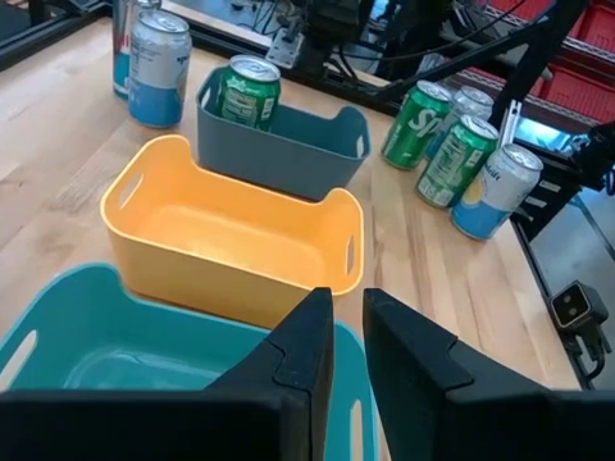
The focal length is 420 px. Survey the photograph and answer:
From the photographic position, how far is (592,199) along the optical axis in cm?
300.8

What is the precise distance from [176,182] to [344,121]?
24.5 cm

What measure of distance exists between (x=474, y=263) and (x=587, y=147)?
50.7 cm

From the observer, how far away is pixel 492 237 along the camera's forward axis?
0.583m

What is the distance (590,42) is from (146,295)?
3337mm

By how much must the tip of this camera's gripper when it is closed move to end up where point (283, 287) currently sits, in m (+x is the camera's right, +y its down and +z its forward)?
(-0.030, 0.022, 0.199)

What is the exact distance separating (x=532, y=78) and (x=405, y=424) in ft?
2.672

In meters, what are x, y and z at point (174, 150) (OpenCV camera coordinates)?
(-0.125, -0.076, 0.396)

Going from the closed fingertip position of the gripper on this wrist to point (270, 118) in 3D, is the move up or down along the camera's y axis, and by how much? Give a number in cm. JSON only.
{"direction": "up", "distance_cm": 14.6}

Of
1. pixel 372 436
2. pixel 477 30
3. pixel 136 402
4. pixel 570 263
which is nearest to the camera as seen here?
pixel 136 402

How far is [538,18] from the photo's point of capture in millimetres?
684

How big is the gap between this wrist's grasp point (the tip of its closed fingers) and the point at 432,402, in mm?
50

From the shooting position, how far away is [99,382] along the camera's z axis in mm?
285

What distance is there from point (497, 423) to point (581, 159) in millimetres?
977

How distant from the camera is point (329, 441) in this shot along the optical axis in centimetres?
28.1

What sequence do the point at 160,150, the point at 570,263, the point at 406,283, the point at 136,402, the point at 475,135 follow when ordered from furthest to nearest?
1. the point at 570,263
2. the point at 475,135
3. the point at 406,283
4. the point at 160,150
5. the point at 136,402

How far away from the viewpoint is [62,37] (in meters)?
0.622

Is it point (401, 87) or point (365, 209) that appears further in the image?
point (401, 87)

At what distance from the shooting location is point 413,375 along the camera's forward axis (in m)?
0.067

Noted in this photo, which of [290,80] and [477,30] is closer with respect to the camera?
[290,80]

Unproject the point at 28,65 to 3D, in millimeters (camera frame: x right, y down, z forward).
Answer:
(-365, -215, 547)

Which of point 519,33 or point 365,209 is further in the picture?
point 519,33

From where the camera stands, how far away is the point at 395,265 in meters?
0.474

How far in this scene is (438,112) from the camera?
1.913 feet

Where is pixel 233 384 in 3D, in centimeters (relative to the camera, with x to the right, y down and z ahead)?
(-1.0, 2.2, 5.8)

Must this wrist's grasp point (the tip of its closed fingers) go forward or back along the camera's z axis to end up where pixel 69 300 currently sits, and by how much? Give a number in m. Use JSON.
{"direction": "forward", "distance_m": 0.149}

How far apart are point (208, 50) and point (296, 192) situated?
40.9cm
